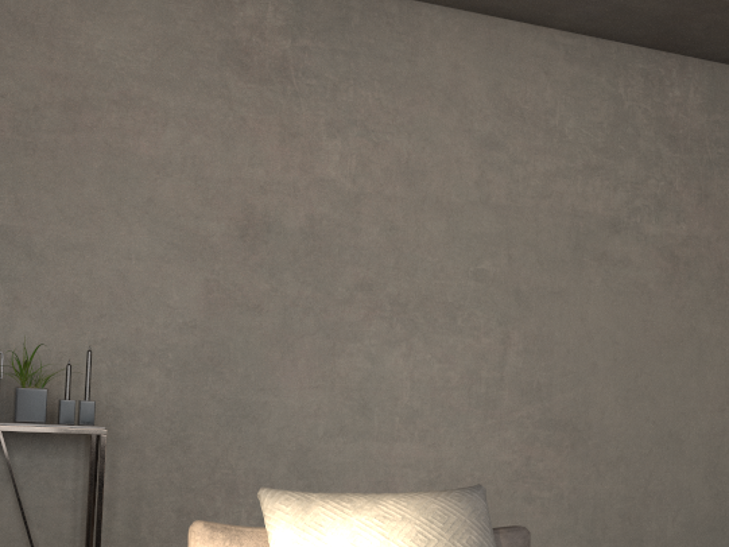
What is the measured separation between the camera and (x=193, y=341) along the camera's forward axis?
4.97 metres

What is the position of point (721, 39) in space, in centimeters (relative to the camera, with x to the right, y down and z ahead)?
(168, -110, 563)

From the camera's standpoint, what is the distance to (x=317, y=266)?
5.18m

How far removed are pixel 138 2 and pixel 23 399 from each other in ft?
5.47

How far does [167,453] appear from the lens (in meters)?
4.90

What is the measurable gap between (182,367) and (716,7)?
109 inches

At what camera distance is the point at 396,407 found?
5246 millimetres

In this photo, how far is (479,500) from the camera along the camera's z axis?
2611mm

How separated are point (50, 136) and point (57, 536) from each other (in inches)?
61.8

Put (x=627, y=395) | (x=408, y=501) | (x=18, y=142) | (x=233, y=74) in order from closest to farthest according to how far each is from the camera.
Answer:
1. (x=408, y=501)
2. (x=18, y=142)
3. (x=233, y=74)
4. (x=627, y=395)

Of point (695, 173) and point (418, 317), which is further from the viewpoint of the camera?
point (695, 173)

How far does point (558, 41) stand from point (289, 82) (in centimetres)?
134

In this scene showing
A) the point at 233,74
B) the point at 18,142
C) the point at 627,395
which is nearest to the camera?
the point at 18,142

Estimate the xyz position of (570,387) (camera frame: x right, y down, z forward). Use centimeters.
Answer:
(97, 53, 555)

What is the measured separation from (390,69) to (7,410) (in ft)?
7.12

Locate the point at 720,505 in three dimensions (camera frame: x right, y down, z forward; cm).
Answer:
(179, 116, 578)

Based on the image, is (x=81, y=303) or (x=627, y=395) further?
(x=627, y=395)

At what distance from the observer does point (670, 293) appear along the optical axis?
5.78m

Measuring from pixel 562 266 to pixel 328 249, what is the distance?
115cm

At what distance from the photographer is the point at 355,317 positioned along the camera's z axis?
5.22m

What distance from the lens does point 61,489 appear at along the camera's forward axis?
4747mm

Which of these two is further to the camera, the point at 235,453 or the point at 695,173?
the point at 695,173

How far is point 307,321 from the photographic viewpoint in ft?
16.9
